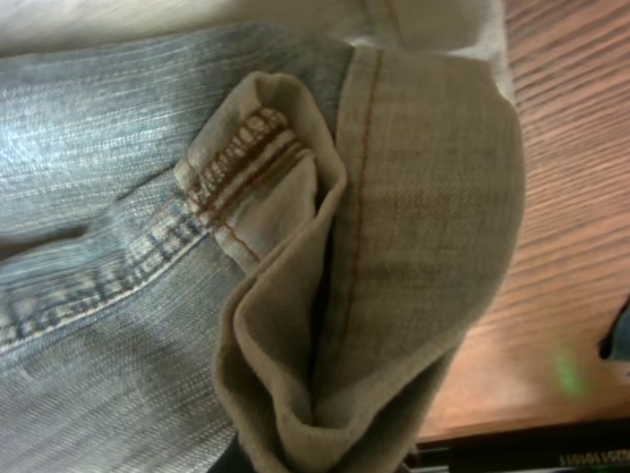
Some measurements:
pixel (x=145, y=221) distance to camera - 17.3 cm
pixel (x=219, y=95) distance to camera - 13.6 cm
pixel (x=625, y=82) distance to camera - 12.9 cm
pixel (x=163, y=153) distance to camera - 15.2 cm
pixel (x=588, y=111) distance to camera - 13.7 cm
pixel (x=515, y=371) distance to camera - 25.9 cm
